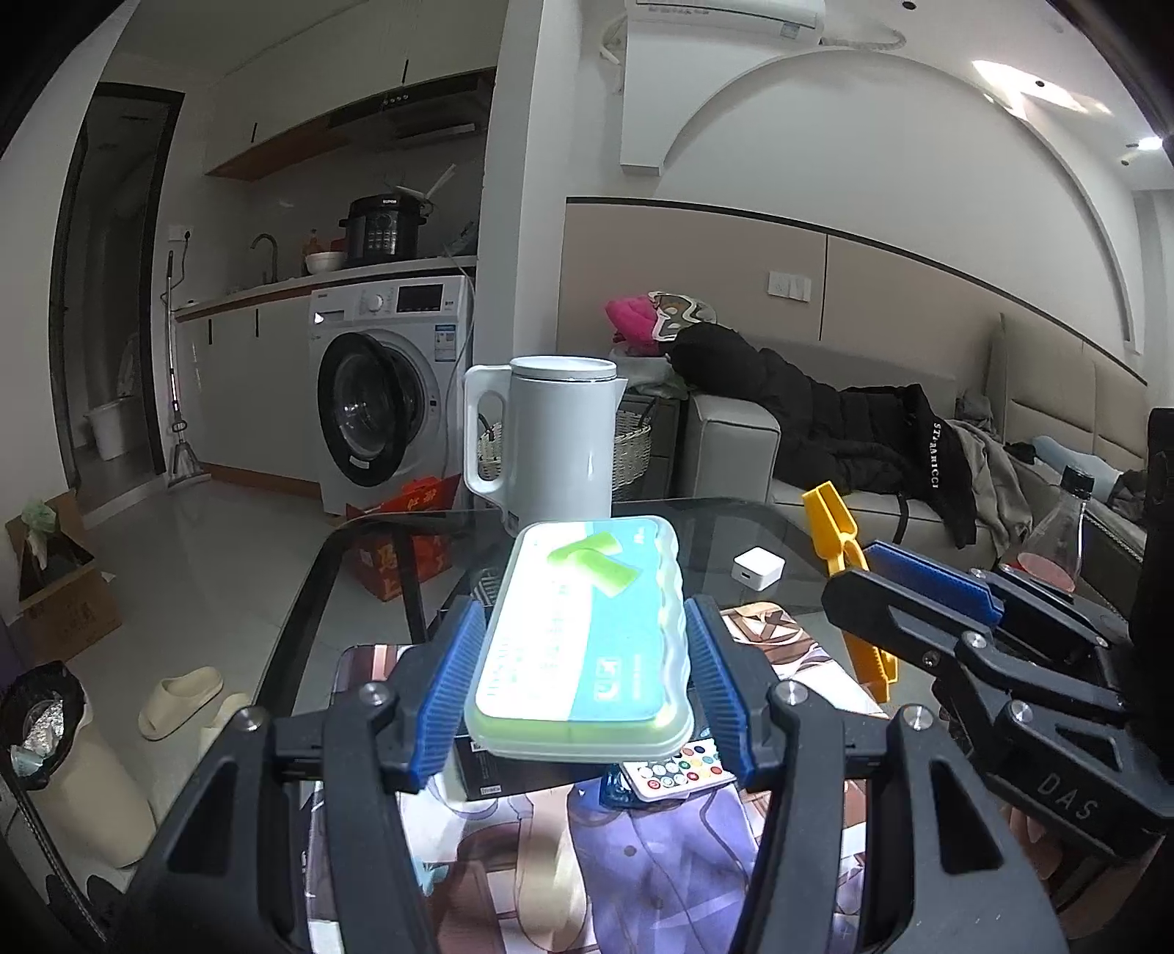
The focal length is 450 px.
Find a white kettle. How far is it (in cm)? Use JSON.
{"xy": [546, 439], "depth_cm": 51.3}
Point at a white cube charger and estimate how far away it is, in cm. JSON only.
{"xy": [759, 569], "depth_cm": 47.9}
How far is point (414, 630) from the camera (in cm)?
39.1
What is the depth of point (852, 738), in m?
0.07
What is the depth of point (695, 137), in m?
1.34
